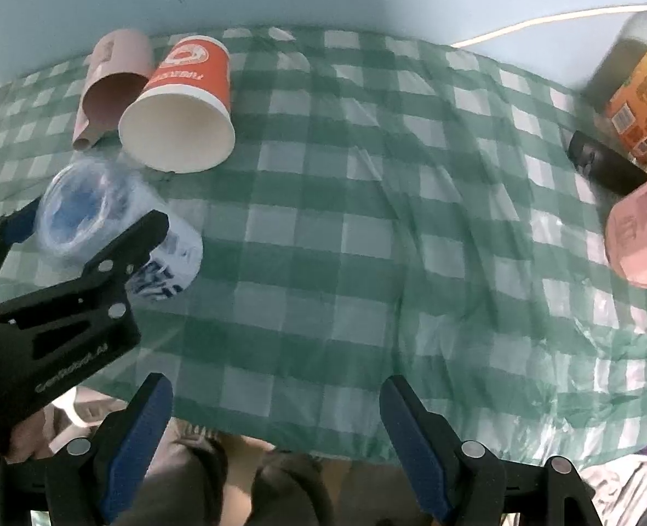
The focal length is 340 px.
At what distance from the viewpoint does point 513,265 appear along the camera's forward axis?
9.07 inches

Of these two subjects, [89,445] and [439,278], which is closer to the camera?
[89,445]

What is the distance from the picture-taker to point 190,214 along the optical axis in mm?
243

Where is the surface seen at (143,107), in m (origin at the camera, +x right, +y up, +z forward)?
(-0.114, 0.106, 0.183)

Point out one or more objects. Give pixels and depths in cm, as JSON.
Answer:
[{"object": "bench", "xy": [344, 213], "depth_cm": 24.3}]

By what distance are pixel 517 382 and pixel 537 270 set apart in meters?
0.087

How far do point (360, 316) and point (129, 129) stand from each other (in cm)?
20.9

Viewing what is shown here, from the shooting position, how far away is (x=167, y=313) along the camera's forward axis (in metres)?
0.223

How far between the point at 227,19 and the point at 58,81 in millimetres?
246

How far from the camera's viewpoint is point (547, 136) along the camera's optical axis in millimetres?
268

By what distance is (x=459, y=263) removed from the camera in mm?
232

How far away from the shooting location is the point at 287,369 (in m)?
0.213

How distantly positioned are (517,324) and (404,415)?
17.4cm

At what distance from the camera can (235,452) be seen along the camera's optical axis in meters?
0.720

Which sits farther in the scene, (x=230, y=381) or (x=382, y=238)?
(x=382, y=238)

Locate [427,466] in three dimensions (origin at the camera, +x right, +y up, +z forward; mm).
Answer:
(29, -51, 72)

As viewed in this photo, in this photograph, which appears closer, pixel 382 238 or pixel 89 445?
pixel 89 445

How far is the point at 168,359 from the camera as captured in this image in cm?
21.4
